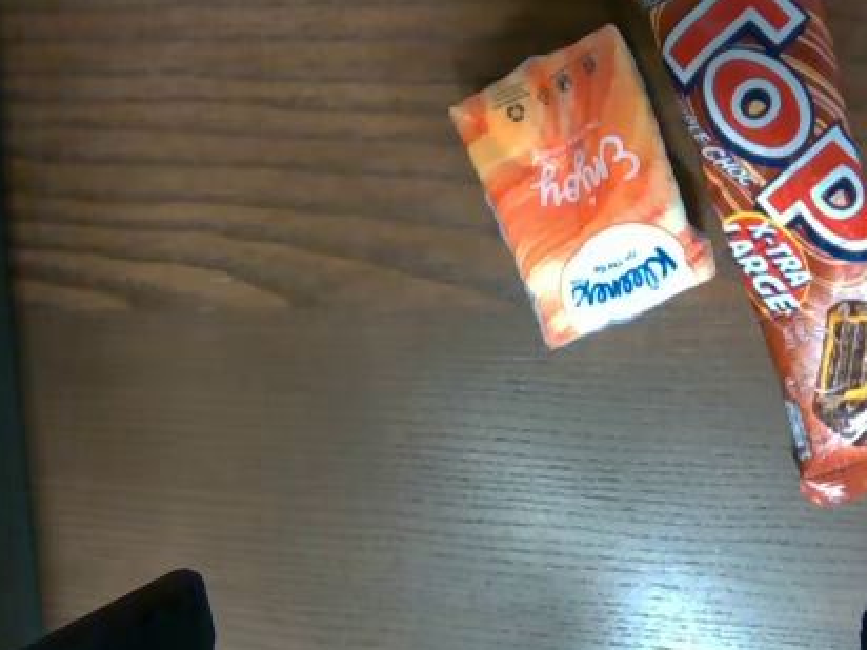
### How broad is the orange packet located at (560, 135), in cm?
roughly 4.7 cm

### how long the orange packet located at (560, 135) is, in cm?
roughly 7.4 cm

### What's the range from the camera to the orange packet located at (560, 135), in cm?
roughly 18.3 cm

